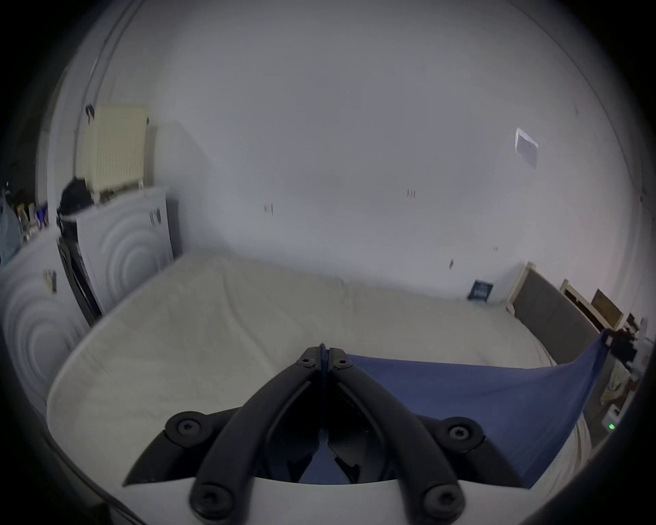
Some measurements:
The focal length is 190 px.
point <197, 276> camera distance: 708 mm.
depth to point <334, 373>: 81 mm.
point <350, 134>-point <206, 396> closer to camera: Point <206, 396>.
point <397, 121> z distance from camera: 661 mm.
